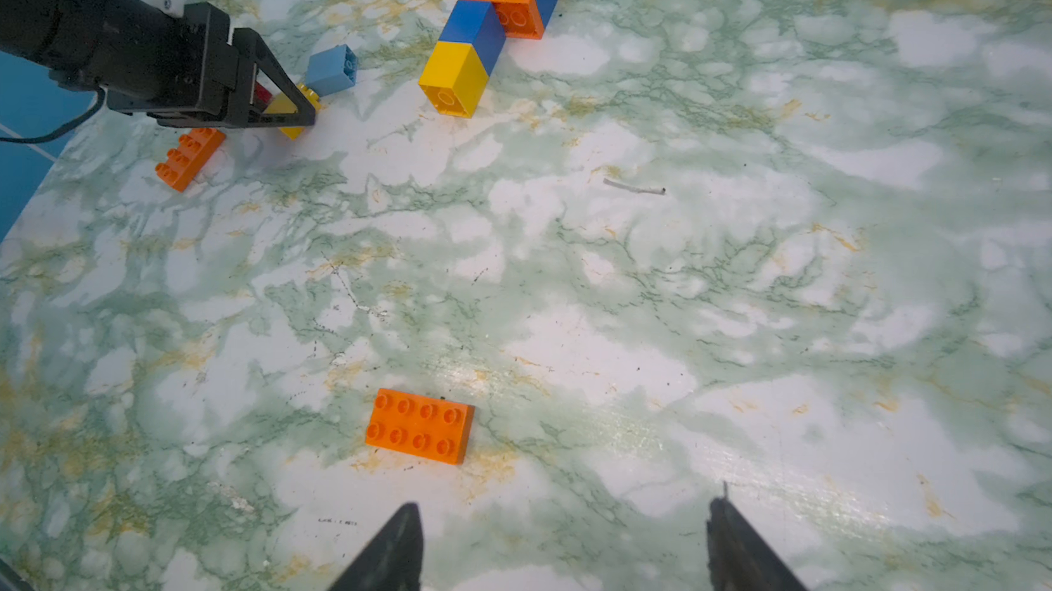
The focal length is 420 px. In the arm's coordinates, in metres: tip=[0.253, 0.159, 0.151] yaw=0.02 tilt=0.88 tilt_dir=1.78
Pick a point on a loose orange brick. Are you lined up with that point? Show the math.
Loose orange brick: at (423, 427)
Where the gripper would land if lowered straight down: (624, 498)
Error right in the image ≈ -0.115 m
Error up in the image ≈ 0.034 m
Image right, in the arm's axes = (cos(yaw), sin(yaw)) = (cos(0.02), sin(0.02)) = (1.000, 0.020)
Image up, in the arm's axes = (-sin(yaw), cos(yaw)) = (-0.020, 1.000)
Move = error right × image right + error up × image up = -0.115 × (1.000, 0.020) + 0.034 × (-0.020, 1.000) = (-0.116, 0.032) m
New position = tip + move = (0.253, 0.159) + (-0.116, 0.032) = (0.137, 0.191) m
Distance to move = √((-0.116)² + 0.032²) = 0.120 m
Lined up (within 0.02 m)? 0.120 ≥ 0.02, so no
